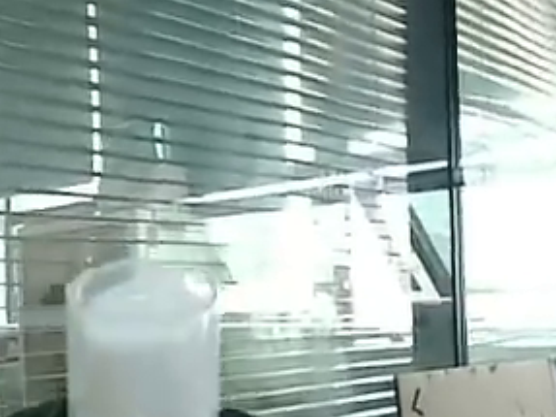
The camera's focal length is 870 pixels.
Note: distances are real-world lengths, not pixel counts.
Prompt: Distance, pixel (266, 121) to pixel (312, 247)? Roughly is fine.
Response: Looks like 17 cm.

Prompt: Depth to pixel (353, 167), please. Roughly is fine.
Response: That's 121 cm.

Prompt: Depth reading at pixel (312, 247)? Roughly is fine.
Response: Looks like 113 cm.

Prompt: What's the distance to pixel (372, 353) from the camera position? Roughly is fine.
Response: Around 121 cm.

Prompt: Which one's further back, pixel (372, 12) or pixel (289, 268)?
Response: Pixel (372, 12) lies farther out.

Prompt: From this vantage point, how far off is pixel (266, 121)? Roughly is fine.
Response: Close to 108 cm.

